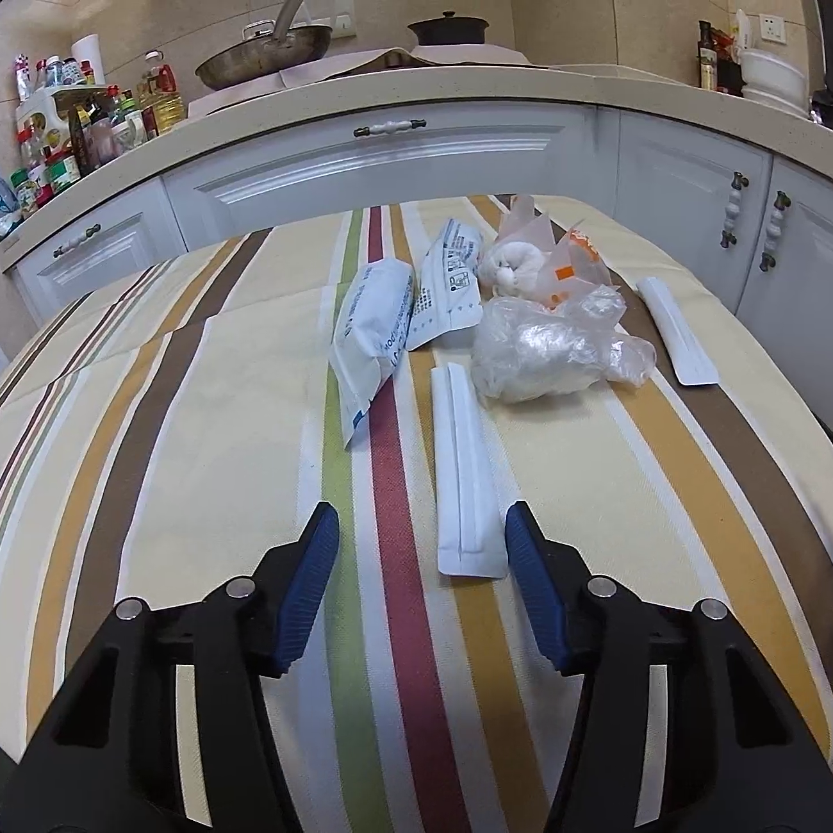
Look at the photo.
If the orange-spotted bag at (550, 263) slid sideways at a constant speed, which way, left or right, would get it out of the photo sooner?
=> right
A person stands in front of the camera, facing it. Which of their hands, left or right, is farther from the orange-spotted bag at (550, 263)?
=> right
